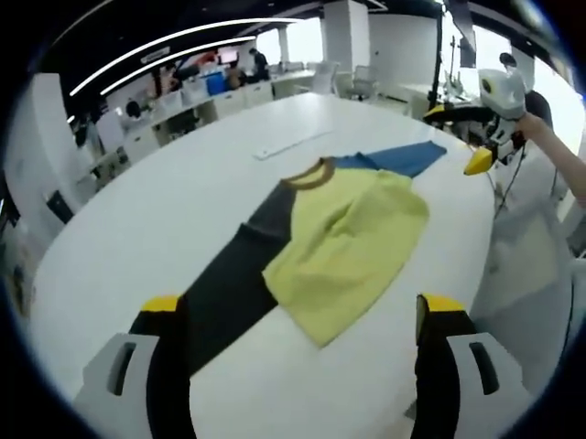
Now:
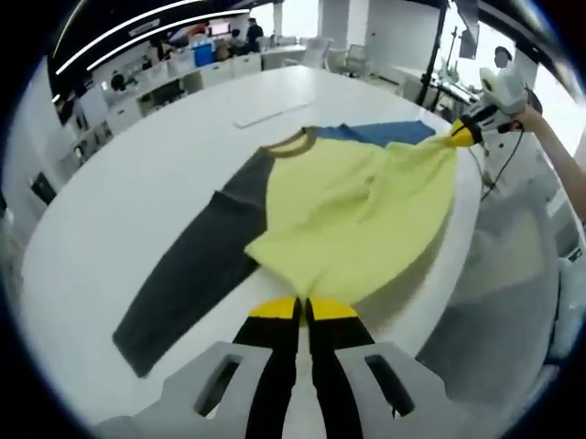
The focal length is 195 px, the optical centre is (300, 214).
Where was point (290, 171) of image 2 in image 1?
[312, 203]
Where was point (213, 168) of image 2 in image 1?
[237, 201]
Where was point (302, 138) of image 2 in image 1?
[321, 169]
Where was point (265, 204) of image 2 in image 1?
[290, 236]
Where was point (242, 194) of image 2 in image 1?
[267, 226]
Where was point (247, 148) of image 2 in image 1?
[268, 181]
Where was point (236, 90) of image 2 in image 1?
[252, 120]
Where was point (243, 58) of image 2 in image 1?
[254, 86]
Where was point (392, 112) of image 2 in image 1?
[405, 135]
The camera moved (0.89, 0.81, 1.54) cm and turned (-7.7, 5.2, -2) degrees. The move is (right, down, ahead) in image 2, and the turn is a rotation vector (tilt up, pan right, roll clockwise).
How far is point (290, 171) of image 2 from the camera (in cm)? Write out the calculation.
In image 1: (312, 203)
Lens distortion: small
Without the rotation = (312, 203) rotated by (7.7, -5.2, 2) degrees = (295, 176)
Shift in x = 295 - 290 = 5 px, too small to triangulate
Depth ≈ 34.4 cm
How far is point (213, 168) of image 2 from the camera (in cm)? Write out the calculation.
In image 1: (237, 201)
Lens distortion: too large to triangulate
Depth ≈ 35.6 cm
